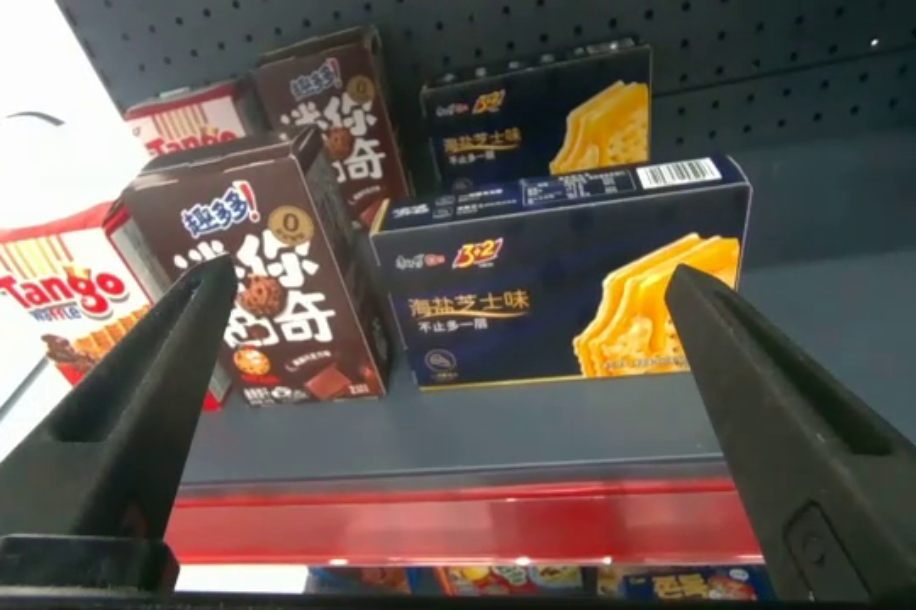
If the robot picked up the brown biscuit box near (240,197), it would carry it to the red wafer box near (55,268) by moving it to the left in the frame.
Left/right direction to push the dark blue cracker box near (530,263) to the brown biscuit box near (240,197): left.
